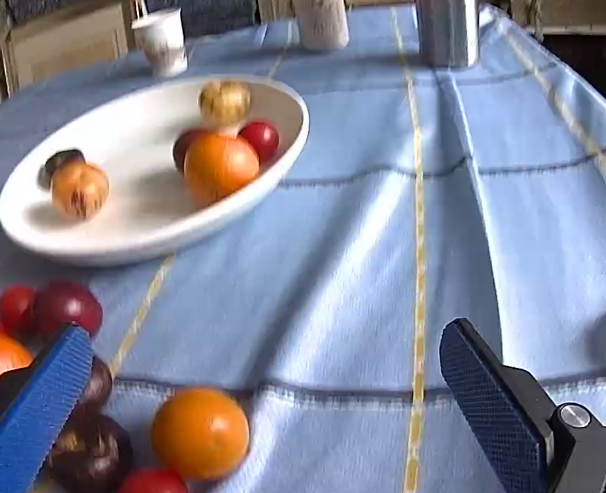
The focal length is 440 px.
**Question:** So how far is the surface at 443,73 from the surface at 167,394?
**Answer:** A straight line from the surface at 443,73 to the surface at 167,394 would be 0.399 m long.

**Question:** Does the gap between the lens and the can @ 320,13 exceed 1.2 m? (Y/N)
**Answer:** N.

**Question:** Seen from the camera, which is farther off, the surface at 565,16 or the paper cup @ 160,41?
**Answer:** Of the surface at 565,16 and the paper cup @ 160,41, the more remote from the camera is the surface at 565,16.

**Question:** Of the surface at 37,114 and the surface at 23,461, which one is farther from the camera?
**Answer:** Ranking the surface at 23,461 and the surface at 37,114 by depth, the farther comes out as the surface at 37,114.

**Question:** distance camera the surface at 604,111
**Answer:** The camera sees the surface at 604,111 at a depth of 0.285 m.

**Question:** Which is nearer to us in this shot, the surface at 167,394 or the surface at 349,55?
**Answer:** Looking at the surface at 167,394 and the surface at 349,55, the camera sits closer to the surface at 167,394.

